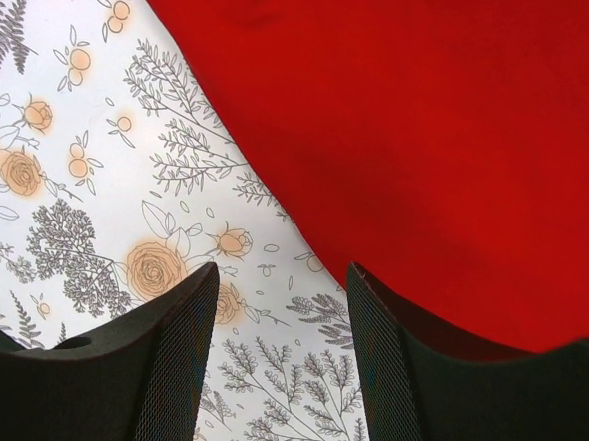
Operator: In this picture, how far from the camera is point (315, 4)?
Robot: 17.8 cm.
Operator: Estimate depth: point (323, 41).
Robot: 18.1 cm.
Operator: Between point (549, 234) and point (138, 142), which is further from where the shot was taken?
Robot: Point (138, 142).
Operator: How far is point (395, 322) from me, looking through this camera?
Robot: 8.8 cm.
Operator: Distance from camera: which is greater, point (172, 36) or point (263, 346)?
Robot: Point (263, 346).
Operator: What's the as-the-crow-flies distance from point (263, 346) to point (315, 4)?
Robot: 18.1 cm.
